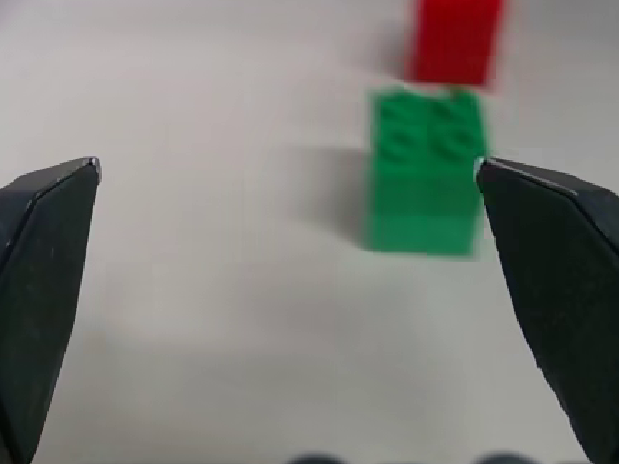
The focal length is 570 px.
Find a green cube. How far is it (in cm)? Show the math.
Position in the image: (426, 139)
Opposite edges: (423, 250), (431, 96)
Size in pixels = sqrt((431 - 423)^2 + (250 - 96)^2) = 154 px
Real size ≈ 4.6 cm
Depth = focal length * real size / size in pixels = 570 * 4.6 / 154 = 17.0 cm
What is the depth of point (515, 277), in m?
0.091
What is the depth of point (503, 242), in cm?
9.6
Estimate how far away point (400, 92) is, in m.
0.171
